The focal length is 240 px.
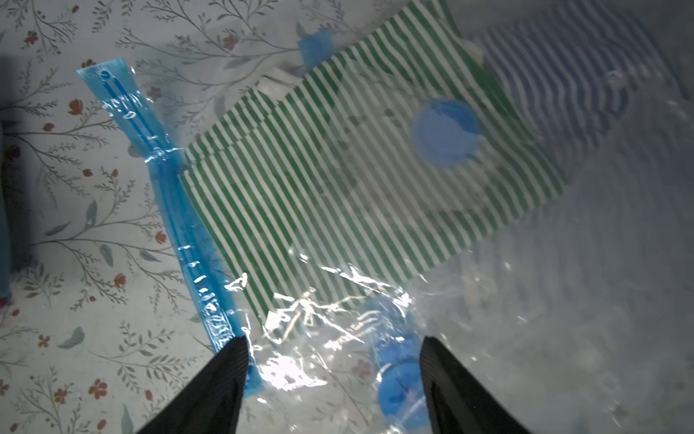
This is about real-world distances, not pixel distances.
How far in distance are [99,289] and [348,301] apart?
0.774 ft

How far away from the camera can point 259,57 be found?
9.69 inches

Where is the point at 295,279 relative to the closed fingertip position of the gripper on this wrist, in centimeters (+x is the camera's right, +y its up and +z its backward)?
(-3.9, -0.6, -12.9)

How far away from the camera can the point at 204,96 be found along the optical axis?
9.59 inches

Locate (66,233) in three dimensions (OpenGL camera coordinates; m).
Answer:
(-0.262, -0.017, -0.235)

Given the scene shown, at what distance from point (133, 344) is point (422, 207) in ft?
0.933

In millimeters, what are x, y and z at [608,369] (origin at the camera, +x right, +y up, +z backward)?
(238, -126, -212)

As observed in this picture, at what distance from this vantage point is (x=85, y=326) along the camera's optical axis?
0.227 metres

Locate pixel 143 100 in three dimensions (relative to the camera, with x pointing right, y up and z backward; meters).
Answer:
(-0.166, 0.090, -0.208)

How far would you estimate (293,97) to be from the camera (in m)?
0.240

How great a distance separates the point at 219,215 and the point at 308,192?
0.287 feet

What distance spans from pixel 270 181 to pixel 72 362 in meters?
0.240

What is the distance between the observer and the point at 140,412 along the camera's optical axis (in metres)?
0.219

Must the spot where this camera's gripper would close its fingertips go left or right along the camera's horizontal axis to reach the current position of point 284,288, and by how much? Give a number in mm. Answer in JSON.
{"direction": "left", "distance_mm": 49}

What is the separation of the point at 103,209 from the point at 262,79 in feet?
0.640

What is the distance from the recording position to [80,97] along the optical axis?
24.7 centimetres

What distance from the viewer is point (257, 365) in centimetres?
22.1

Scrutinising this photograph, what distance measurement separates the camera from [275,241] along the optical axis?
0.748 feet

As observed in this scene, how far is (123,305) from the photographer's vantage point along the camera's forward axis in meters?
0.228

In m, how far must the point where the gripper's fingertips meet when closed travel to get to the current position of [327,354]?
0.142

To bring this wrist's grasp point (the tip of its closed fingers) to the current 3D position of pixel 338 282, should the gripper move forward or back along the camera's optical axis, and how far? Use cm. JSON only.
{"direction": "forward", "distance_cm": 12.7}

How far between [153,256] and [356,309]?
0.196 m

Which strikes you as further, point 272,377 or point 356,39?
point 356,39

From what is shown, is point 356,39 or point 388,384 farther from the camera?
point 356,39

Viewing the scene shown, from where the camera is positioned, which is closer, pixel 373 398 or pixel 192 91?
pixel 373 398
